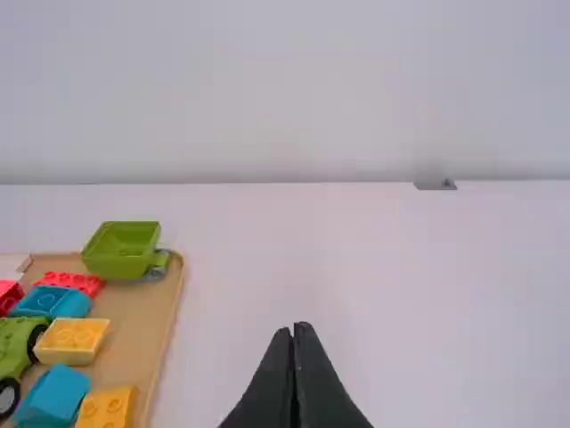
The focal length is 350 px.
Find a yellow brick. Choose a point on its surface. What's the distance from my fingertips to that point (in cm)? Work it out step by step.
Where the fingertips would meet: at (294, 343), depth ≈ 9.5 cm
Yellow brick: at (72, 341), depth ≈ 28.3 cm
Ahead = object depth - fingertip depth = 28.3 - 9.5 = 18.8 cm
Right of the fingertips ≈ -18.2 cm
Down from the fingertips ≈ 6.7 cm
Total distance = sqrt(ahead^2 + right^2 + down^2) = sqrt(18.8^2 + (-18.2)^2 + 6.7^2) = 27.0 cm
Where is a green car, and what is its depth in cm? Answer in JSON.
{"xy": [20, 333], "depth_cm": 28.1}
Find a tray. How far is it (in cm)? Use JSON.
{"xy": [139, 309], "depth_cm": 33.9}
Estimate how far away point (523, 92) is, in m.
0.527
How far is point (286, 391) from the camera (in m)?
0.061
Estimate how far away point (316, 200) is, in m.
0.522
